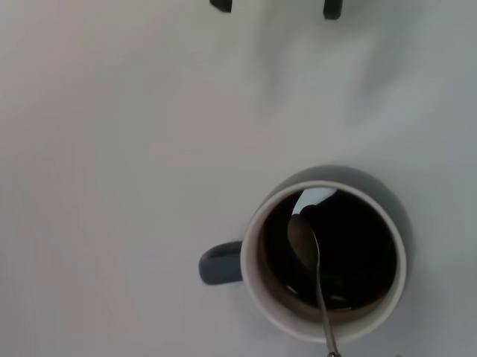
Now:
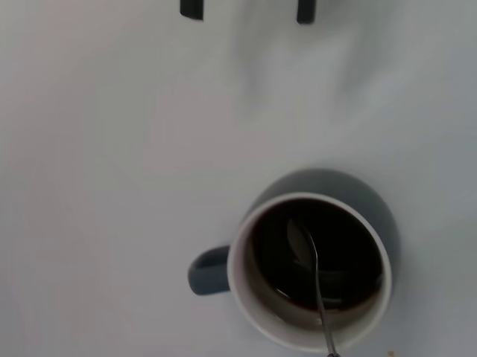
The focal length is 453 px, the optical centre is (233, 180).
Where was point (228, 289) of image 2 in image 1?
[240, 279]
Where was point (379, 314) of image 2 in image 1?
[392, 308]
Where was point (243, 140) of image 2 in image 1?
[258, 138]
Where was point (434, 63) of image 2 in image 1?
[451, 69]
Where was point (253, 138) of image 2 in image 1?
[269, 136]
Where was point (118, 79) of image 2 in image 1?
[138, 73]
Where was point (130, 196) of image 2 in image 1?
[142, 190]
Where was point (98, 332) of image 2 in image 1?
[101, 325]
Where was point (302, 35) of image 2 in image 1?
[323, 37]
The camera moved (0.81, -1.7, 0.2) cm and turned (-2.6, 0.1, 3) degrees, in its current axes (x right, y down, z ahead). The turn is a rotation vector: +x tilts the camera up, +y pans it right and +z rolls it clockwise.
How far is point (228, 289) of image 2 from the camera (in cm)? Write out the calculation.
Same point in image 1: (240, 279)
Lens distortion: small
With the camera's turn undone = (240, 279) rotated by (2.6, -0.1, -3) degrees = (244, 257)
Parallax in y = 257 - 289 = -32 px
Pixels from centre = 257 - 180 = 77 px
Depth = (focal length · move down - pixels from centre · move ahead) / parallax = (453 · (-1.7) - 77 · 0.2) / (-32) = (-770.1 - 15.4) / (-32) = -785.5 / (-32) = 24.5 cm
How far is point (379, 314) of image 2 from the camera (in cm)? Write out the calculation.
Same point in image 1: (392, 308)
Lens distortion: small
With the camera's turn undone = (392, 308) rotated by (2.6, -0.1, -3) degrees = (395, 278)
Parallax in y = 278 - 314 = -36 px
Pixels from centre = 278 - 180 = 98 px
Depth = (focal length · move down - pixels from centre · move ahead) / parallax = (453 · (-1.7) - 98 · 0.2) / (-36) = (-770.1 - 19.6) / (-36) = -789.7 / (-36) = 21.9 cm
